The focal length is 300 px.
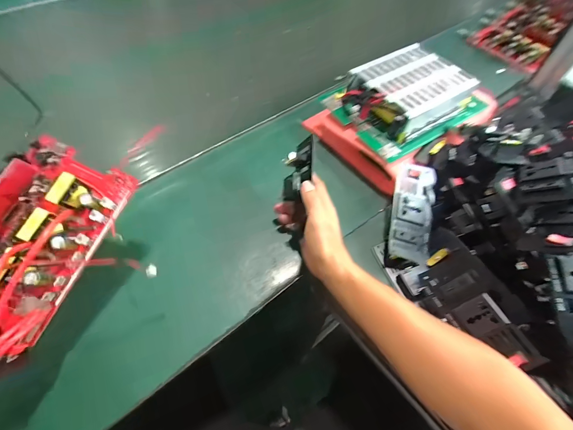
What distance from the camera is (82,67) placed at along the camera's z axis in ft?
2.570

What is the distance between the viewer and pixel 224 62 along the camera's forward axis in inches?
32.32

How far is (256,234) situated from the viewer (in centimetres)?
48.5

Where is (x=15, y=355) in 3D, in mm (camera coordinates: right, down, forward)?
(-269, 140, 294)

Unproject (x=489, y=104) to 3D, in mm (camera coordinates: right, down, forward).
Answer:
(362, -197, 530)

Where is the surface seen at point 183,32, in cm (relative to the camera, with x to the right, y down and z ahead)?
(-28.4, -50.5, 81.9)

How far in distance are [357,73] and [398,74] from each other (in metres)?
0.065

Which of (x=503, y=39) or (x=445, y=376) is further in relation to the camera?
(x=503, y=39)

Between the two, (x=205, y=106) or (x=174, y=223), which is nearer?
(x=174, y=223)

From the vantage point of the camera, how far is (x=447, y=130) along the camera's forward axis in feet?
1.571

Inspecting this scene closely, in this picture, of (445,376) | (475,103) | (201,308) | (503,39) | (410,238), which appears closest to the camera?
(445,376)

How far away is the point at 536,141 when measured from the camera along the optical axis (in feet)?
1.324

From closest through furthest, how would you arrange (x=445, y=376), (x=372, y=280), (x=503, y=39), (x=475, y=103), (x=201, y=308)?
(x=445, y=376), (x=372, y=280), (x=201, y=308), (x=475, y=103), (x=503, y=39)

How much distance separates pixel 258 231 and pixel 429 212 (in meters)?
0.258

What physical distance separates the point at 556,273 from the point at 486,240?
7.4cm

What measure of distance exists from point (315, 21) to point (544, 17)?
625mm

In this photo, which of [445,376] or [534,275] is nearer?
[445,376]

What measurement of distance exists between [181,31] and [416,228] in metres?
0.814

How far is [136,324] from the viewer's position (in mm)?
423

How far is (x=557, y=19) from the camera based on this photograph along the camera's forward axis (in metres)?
0.738

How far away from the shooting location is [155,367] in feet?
1.370

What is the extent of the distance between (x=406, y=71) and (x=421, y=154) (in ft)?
0.471

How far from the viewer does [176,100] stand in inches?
34.10
